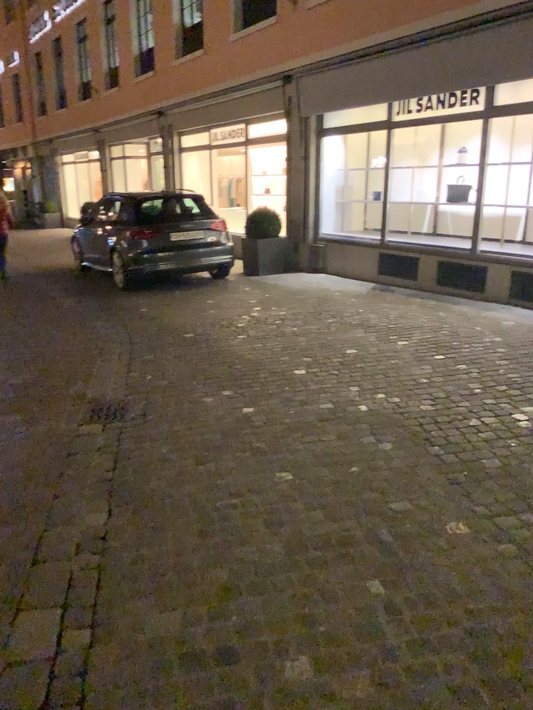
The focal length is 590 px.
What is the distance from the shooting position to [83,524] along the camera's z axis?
2.58 m

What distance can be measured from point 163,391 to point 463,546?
2.52 m

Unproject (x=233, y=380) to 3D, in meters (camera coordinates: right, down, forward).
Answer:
(-0.24, 0.25, 4.47)

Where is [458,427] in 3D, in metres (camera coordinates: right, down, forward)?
(1.13, 0.47, 3.45)

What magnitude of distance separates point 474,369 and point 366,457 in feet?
5.67

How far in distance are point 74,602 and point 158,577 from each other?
301 mm

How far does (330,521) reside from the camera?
2523 millimetres

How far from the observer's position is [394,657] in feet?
5.82

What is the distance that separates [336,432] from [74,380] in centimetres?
220

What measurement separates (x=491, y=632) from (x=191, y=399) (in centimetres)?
261

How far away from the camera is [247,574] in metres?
2.19

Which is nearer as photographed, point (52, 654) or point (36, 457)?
point (52, 654)

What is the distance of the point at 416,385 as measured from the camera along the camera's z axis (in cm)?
415

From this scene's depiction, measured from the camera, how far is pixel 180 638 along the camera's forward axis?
1.90 meters

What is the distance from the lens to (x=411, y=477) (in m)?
2.89

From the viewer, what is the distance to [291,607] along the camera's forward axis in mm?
2004

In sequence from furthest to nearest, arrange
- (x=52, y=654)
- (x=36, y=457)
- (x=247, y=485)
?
(x=36, y=457)
(x=247, y=485)
(x=52, y=654)

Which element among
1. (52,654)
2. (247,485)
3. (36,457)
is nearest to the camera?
(52,654)

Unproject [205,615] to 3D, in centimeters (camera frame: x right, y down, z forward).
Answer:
(-20, 91, 199)

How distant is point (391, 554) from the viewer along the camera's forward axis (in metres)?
2.29

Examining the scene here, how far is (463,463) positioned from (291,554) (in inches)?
46.6

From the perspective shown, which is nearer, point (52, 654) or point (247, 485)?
point (52, 654)
